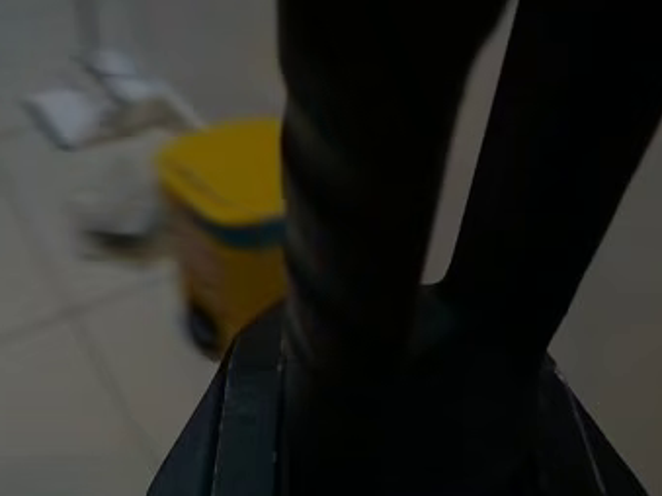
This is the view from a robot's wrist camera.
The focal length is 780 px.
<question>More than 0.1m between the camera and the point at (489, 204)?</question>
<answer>No.</answer>
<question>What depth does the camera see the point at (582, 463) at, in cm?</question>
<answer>7.4</answer>
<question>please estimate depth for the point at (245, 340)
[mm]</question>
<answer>87</answer>
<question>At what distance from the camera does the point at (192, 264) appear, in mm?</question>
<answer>991</answer>
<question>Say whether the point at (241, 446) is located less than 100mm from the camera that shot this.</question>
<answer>Yes.</answer>
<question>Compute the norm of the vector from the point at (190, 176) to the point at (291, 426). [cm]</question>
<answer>87.7</answer>
